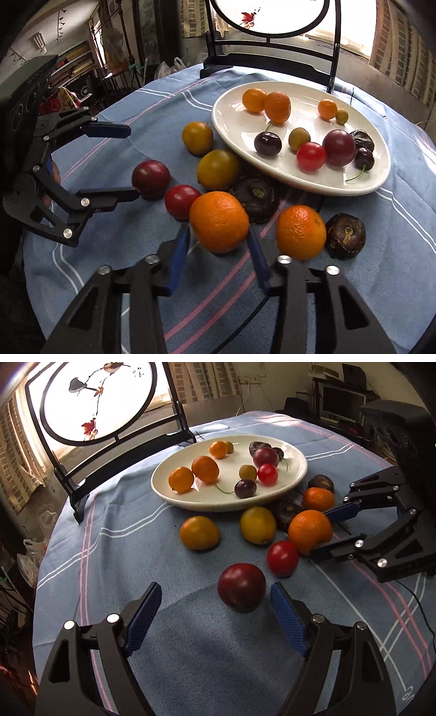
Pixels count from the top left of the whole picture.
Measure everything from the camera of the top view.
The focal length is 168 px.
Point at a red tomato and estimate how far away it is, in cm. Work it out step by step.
Location: (181, 201)
Opposite edges: (172, 216), (187, 184)
Span in the image = √((187 - 172)² + (216 - 184)²) = 35 px
Physical span ≈ 3.0 cm
Depth = focal length · physical span / span in the image = 168 · 3.0 / 35 = 14.4 cm
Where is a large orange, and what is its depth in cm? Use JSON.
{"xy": [219, 222], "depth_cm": 10.2}
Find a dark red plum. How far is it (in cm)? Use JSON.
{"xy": [150, 177], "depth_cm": 14.4}
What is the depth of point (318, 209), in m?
0.138
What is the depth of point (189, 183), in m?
0.172
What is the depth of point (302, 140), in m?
0.158
